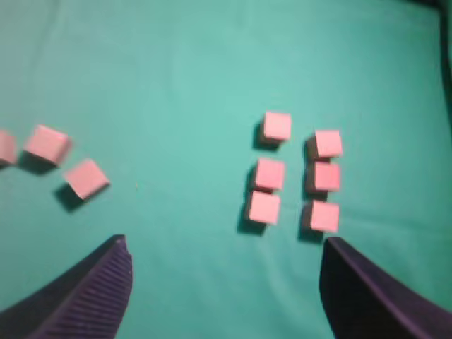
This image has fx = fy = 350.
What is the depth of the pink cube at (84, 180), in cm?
31.8
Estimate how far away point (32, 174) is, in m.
0.349
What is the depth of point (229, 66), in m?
0.421
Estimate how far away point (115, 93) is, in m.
0.387
